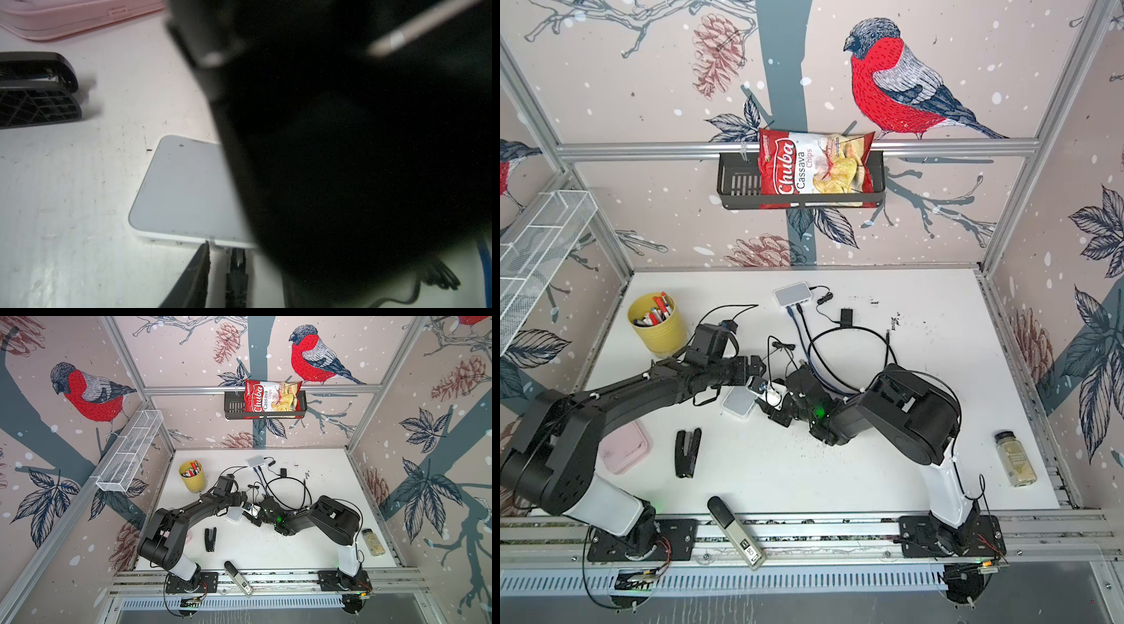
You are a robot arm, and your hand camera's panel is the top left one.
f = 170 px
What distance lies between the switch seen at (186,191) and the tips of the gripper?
5.3 cm
